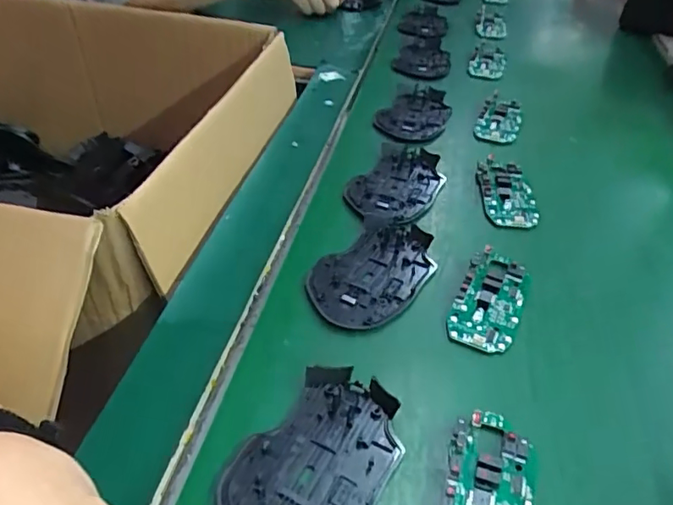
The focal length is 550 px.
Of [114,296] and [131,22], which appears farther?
[131,22]

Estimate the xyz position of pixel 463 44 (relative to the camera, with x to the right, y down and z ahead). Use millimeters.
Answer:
(155, -254, 667)

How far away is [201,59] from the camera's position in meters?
0.552

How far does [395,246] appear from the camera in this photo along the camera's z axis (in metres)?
0.426

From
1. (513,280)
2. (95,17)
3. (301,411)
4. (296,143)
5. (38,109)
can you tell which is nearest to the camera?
(301,411)

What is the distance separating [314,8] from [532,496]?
56.0 cm

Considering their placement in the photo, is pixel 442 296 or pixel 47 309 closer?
pixel 47 309

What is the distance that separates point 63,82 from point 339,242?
0.428m

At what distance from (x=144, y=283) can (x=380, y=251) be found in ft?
0.571

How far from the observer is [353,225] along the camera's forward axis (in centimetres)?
44.4

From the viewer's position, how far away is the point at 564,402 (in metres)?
0.348

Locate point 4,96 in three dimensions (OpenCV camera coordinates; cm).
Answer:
(-40.6, -19.1, 66.8)

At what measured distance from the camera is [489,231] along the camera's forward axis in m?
0.446

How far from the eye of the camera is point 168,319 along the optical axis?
35.5 cm

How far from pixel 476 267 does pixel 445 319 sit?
0.176 ft

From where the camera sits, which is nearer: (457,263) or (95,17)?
(457,263)

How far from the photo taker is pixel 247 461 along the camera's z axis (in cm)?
29.2

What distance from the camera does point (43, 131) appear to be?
2.253ft

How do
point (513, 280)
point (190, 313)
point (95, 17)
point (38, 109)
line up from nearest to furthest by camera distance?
point (190, 313) → point (513, 280) → point (95, 17) → point (38, 109)

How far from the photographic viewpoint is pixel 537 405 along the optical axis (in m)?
0.339

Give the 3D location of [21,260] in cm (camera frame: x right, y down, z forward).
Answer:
(-18.7, 0.5, 32.5)

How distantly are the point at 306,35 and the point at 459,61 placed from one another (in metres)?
0.188

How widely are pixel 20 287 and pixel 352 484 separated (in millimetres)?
224
